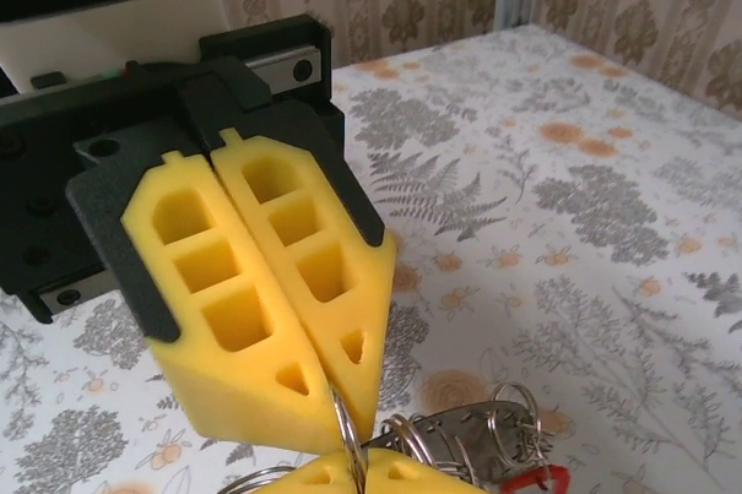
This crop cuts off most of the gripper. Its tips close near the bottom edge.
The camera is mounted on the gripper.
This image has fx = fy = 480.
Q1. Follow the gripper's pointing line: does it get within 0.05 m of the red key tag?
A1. nope

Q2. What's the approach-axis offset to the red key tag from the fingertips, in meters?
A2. 0.091

